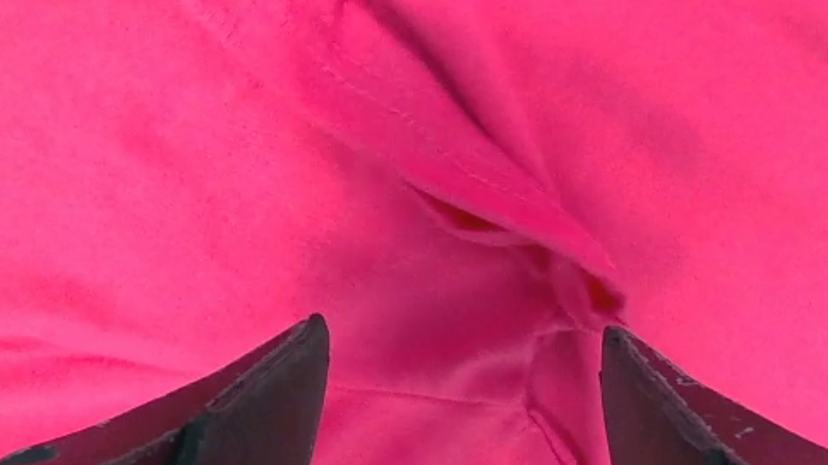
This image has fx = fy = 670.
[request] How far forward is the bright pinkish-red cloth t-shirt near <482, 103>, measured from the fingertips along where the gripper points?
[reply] The bright pinkish-red cloth t-shirt near <482, 103> is 6.9 cm ahead.
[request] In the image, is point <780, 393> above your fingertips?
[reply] No.
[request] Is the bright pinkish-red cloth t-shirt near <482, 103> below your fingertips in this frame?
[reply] No.
